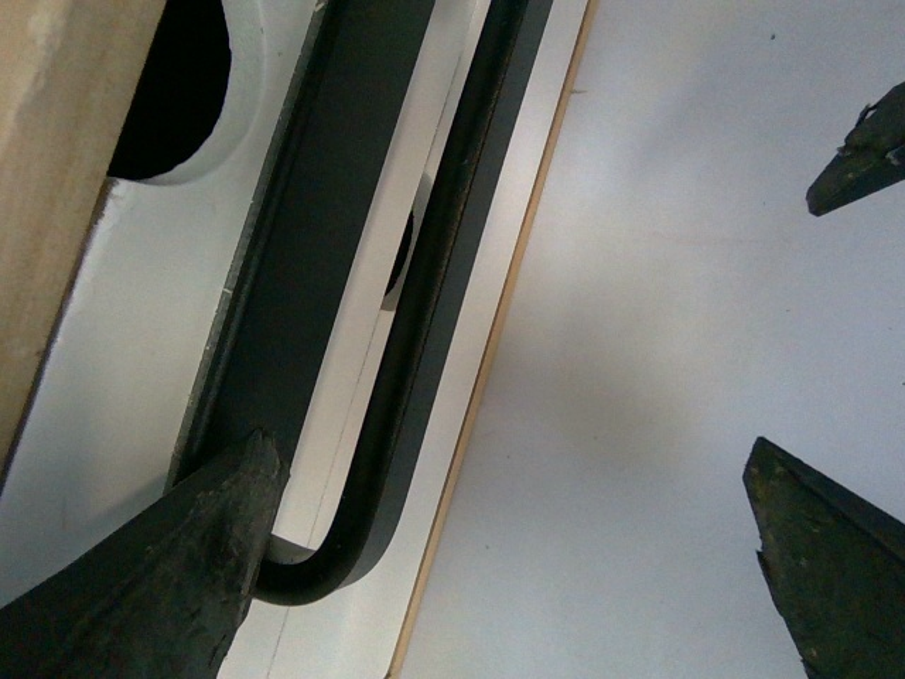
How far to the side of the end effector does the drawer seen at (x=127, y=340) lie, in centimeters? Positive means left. 5.6
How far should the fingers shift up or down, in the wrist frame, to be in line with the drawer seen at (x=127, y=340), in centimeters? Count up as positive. 2.8
